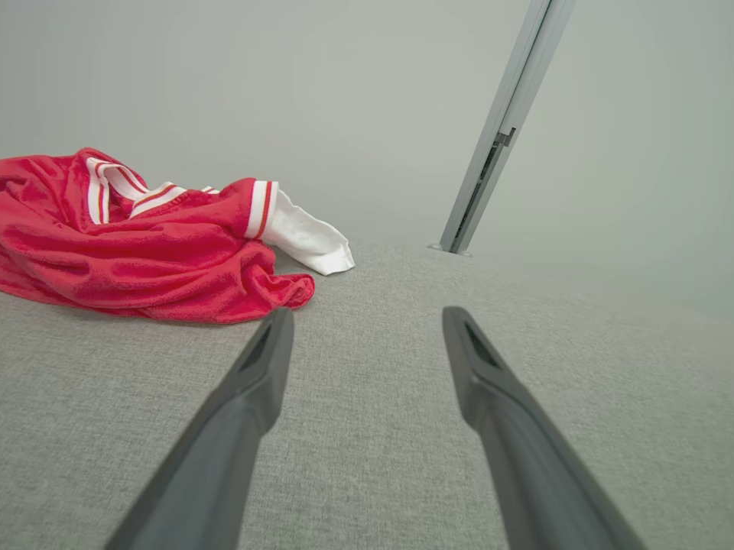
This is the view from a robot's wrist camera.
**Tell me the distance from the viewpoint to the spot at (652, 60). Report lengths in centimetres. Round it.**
Close to 66 cm.

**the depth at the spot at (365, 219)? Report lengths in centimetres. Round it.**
81 cm or so.

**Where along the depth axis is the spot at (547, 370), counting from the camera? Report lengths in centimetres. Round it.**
About 29 cm.

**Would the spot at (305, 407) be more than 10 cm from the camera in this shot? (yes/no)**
yes

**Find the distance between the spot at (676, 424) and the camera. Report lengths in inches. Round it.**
11 in or so.

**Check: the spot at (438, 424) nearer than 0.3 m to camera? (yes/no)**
yes

